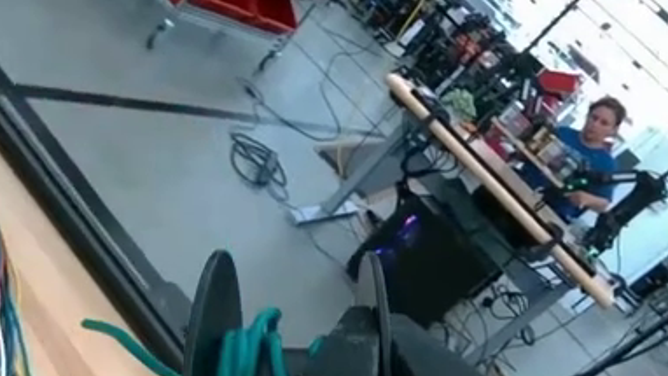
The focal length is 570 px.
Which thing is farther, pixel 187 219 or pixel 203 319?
pixel 187 219

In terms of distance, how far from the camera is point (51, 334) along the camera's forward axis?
37.5 centimetres

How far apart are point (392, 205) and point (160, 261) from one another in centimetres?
180.4

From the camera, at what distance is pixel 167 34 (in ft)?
10.026

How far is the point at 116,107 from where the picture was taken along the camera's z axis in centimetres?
224.7

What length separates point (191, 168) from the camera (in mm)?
2294

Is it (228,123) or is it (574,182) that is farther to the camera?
(228,123)

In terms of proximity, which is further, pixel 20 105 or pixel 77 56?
pixel 77 56

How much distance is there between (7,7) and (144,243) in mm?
1216

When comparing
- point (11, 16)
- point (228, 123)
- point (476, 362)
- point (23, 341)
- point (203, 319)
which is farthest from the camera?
point (228, 123)

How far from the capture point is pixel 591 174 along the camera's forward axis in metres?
2.372

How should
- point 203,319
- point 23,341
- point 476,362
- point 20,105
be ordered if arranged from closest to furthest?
point 203,319, point 23,341, point 20,105, point 476,362

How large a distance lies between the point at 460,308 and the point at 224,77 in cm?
185.0

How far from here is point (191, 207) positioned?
208.5 cm

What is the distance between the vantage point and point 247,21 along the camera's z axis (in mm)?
3328

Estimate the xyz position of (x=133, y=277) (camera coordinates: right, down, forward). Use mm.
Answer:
(-160, 71, 444)

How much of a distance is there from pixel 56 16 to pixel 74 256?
239.5cm

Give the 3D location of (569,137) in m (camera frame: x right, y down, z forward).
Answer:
(0.989, -0.208, 2.420)

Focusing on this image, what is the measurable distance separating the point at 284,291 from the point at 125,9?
187.3 cm

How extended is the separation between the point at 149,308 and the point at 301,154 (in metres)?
2.829

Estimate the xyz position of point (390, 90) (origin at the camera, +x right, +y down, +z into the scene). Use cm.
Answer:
(22.7, -38.9, 233.0)

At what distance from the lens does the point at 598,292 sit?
2.017 m

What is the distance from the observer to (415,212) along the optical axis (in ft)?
8.096
